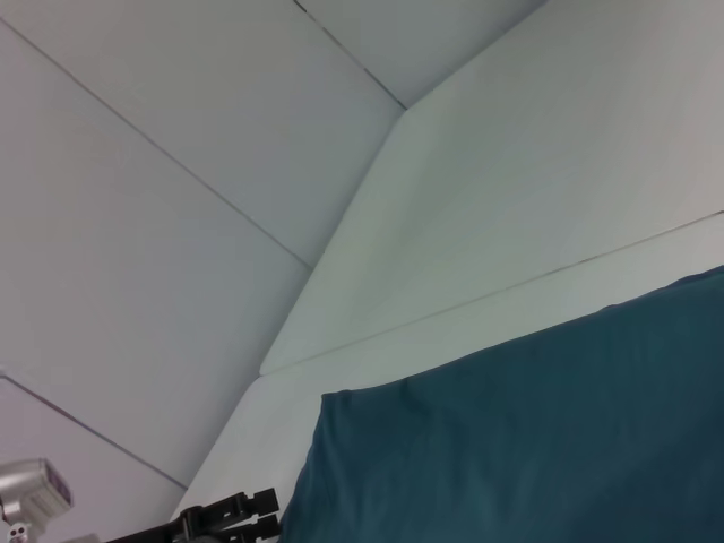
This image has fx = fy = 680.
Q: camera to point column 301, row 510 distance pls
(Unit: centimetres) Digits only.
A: 60.1
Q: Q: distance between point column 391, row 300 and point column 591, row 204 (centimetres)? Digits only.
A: 27.1
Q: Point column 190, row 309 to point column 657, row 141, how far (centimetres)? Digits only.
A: 67.5
